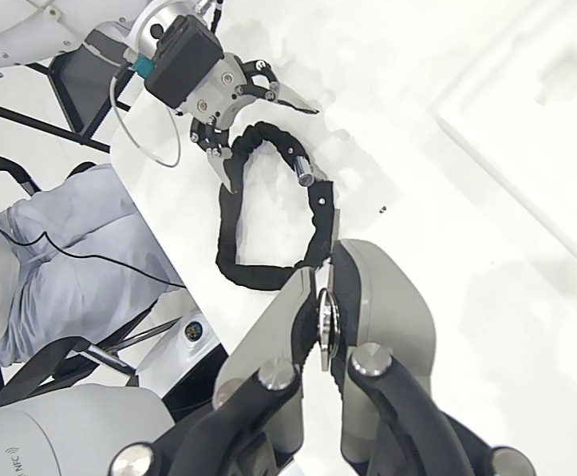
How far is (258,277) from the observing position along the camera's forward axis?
0.500 m

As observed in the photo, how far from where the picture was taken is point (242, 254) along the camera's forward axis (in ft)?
1.776

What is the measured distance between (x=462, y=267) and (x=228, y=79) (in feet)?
1.021

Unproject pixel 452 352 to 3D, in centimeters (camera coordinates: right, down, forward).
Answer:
(17.0, 12.1, 37.5)

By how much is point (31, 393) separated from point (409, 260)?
0.799 metres

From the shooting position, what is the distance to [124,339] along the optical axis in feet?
3.120

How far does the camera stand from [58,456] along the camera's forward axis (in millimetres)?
430

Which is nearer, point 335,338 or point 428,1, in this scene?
point 335,338

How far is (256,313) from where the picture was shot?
0.516m

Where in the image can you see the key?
(325,325)

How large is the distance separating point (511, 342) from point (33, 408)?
0.555 m

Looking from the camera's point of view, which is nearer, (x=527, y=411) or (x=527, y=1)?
(x=527, y=411)

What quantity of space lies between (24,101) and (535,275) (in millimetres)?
2686

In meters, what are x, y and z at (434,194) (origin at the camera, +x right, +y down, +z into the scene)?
(0.159, -0.048, 0.408)

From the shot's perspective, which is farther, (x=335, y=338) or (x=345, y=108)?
(x=345, y=108)

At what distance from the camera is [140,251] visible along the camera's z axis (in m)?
0.821

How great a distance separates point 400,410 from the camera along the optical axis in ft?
0.238

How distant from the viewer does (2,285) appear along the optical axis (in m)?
0.871
